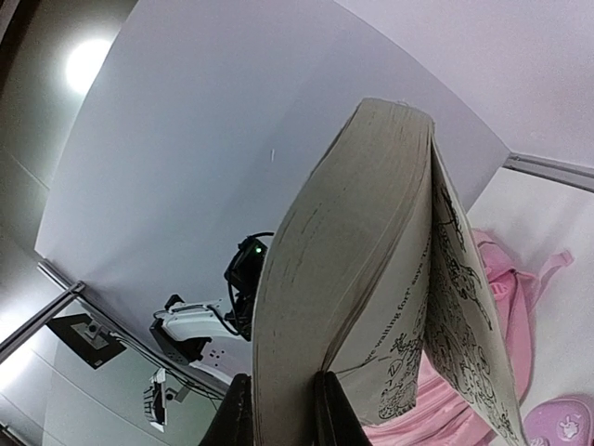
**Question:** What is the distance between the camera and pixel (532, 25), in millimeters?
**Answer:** About 255 millimeters from the camera.

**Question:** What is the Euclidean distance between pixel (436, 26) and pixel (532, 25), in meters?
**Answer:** About 0.20 meters.

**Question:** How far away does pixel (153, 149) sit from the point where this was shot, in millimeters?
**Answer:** That's 712 millimeters.

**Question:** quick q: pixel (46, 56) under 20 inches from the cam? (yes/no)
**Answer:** No.

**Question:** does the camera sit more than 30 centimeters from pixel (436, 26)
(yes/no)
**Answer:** Yes.

